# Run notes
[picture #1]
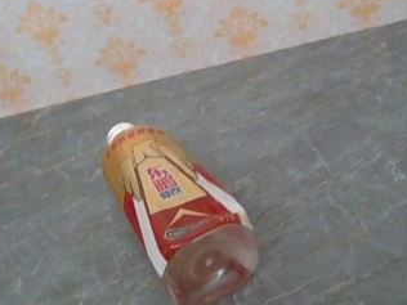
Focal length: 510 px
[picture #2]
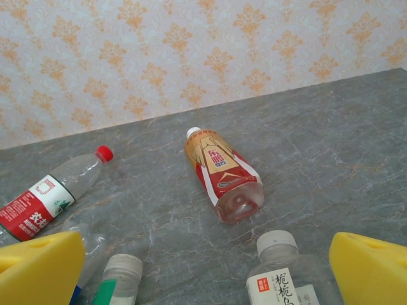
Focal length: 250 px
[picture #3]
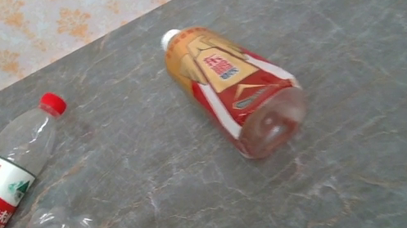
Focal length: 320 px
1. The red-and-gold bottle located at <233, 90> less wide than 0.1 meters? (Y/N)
Y
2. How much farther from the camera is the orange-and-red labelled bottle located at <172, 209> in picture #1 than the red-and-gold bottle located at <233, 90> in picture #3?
0.069 meters
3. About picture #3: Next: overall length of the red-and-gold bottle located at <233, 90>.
approx. 0.145 meters
